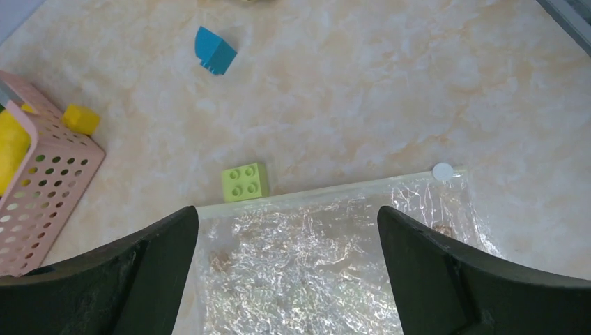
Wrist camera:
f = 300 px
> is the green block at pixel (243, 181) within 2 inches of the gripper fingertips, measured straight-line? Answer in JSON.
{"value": false}
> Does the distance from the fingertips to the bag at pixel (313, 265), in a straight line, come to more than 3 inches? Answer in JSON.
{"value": true}
